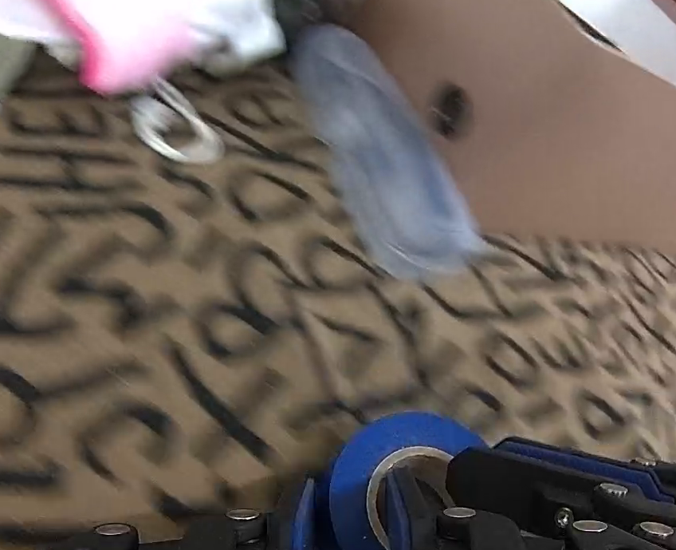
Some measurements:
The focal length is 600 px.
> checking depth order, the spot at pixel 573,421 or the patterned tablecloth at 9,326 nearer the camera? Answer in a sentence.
Between the spot at pixel 573,421 and the patterned tablecloth at 9,326, the lens is nearest to the patterned tablecloth at 9,326.
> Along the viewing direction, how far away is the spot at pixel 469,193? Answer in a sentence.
The camera is separated from the spot at pixel 469,193 by 26.2 centimetres.
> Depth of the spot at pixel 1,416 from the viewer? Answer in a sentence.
The spot at pixel 1,416 has a depth from the camera of 14.0 centimetres.
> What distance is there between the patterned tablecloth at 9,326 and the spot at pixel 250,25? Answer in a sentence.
distance from the patterned tablecloth at 9,326 to the spot at pixel 250,25 is roughly 17.7 centimetres
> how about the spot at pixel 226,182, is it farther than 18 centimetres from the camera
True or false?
True
